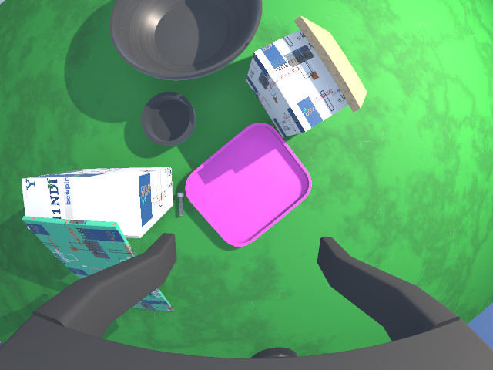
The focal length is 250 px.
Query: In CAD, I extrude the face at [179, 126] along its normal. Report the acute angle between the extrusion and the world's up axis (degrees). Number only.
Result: 0
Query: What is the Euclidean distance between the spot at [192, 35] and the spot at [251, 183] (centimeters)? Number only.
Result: 20
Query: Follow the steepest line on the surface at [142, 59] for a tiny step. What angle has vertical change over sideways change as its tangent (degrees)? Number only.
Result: 58
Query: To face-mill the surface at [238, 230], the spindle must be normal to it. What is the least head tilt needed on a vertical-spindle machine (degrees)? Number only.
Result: 0
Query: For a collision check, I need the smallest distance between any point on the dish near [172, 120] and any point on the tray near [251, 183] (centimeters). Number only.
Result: 3
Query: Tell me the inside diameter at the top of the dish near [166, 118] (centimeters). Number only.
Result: 5
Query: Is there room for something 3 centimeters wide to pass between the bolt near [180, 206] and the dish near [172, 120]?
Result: yes
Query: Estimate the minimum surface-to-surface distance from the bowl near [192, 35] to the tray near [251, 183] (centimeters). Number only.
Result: 7
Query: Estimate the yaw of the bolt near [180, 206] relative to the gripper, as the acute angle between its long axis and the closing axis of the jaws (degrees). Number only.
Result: 89
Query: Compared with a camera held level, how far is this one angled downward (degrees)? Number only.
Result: 81
